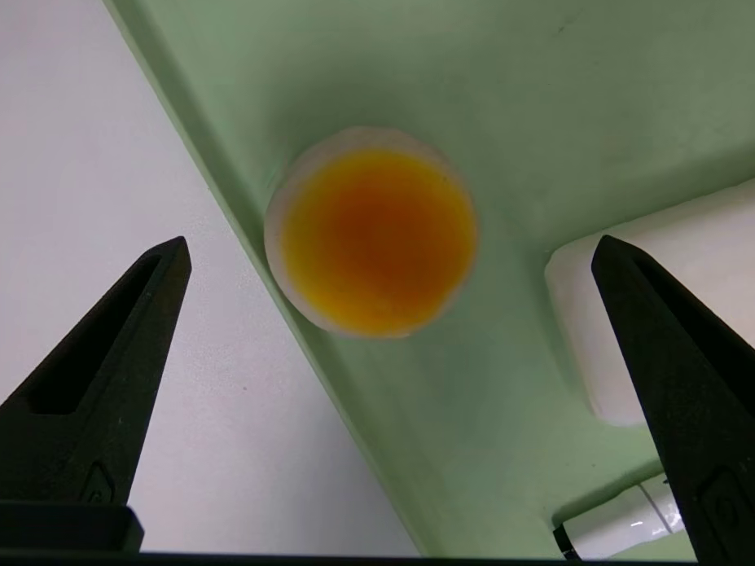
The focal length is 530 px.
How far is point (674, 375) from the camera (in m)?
0.087
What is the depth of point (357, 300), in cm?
15.5
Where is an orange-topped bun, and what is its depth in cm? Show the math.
Pixel: (372, 231)
Edges: (317, 323), (426, 144)
Apparent size = √((426 − 317)² + (323 − 144)²) = 210 px
Actual size ≈ 6.3 cm
Distance = focal length × actual size ÷ apparent size = 530 × 6.3 ÷ 210 = 15.9 cm
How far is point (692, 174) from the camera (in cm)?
16.7
